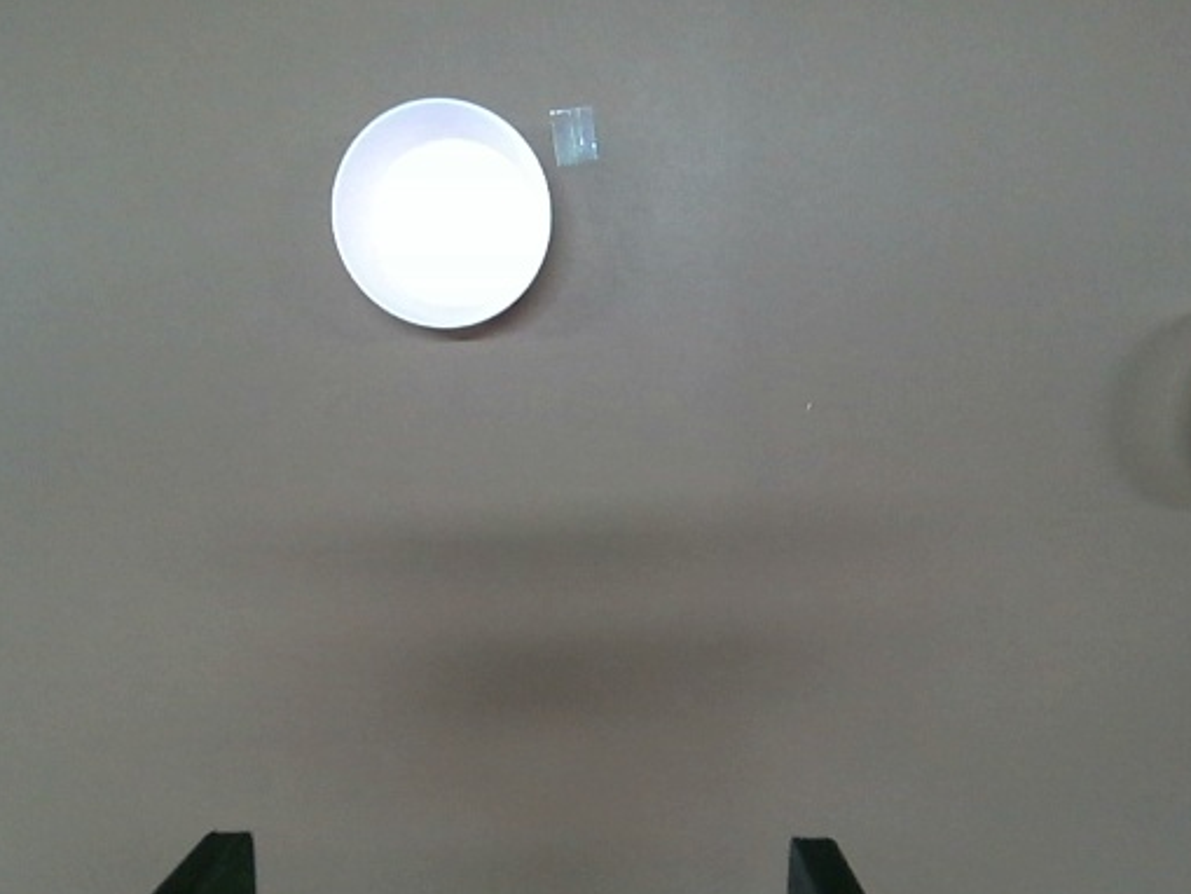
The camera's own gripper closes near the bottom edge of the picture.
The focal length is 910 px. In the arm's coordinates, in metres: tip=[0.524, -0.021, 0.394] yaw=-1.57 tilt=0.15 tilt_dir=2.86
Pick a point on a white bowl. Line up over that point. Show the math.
White bowl: pixel (443, 193)
Spot straight below the gripper: (593, 463)
Gap right in the picture ≈ -0.085 m
Gap up in the picture ≈ 0.160 m
Picture right, in the arm's axes = (cos(yaw), sin(yaw)) = (cos(-1.57), sin(-1.57)) = (0.001, -1.000)
Picture up, in the arm's axes = (-sin(yaw), cos(yaw)) = (1.000, 0.001)
Move = gap right · picture right + gap up · picture up = -0.085 · (0.001, -1.000) + 0.160 · (1.000, 0.001) = (0.160, 0.085) m
Target = tip + move = (0.524, -0.021) + (0.160, 0.085) = (0.684, 0.064) m
Distance to move = √(0.160² + 0.085²) = 0.181 m
Lined up already (within 0.02 m)? 0.181 ≥ 0.02, so no
